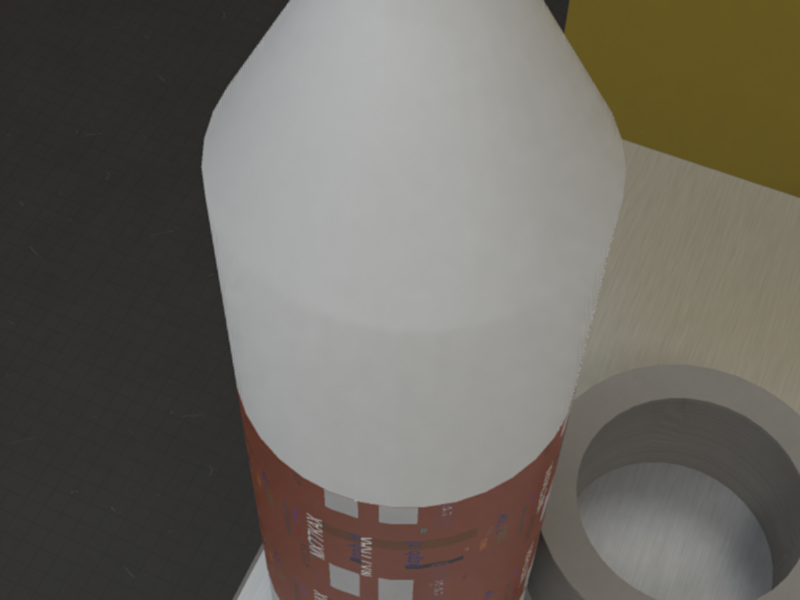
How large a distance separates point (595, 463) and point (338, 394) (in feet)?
0.72

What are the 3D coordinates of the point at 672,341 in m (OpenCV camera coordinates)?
(0.108, 0.016, 0.530)

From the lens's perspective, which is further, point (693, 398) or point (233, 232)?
point (693, 398)

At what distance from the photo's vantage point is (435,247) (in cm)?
24.6

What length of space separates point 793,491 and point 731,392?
0.04 meters

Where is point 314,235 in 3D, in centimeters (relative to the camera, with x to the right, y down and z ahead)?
(-1.6, -1.2, 25.0)

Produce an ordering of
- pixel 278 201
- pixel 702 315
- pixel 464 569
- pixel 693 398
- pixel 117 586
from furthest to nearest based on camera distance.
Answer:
pixel 117 586 > pixel 702 315 > pixel 693 398 > pixel 464 569 > pixel 278 201

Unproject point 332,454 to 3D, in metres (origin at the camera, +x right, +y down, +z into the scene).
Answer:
(-0.015, 0.035, 0.304)

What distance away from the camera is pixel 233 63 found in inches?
57.82

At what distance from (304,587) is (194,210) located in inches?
39.36

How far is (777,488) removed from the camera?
0.46 meters

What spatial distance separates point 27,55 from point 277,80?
4.269 ft

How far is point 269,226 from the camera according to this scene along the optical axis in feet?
0.84

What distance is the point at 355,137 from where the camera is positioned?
0.783 ft

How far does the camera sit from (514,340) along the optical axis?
0.27 metres

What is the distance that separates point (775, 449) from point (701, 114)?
14.02 inches

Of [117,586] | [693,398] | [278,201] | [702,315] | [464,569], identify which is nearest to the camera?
[278,201]

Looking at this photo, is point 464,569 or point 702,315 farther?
point 702,315

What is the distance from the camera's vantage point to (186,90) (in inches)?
56.90

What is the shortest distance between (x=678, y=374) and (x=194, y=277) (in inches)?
35.23

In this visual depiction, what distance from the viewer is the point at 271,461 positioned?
0.33 meters

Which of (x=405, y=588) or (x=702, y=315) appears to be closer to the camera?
(x=405, y=588)

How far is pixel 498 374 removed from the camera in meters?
0.28
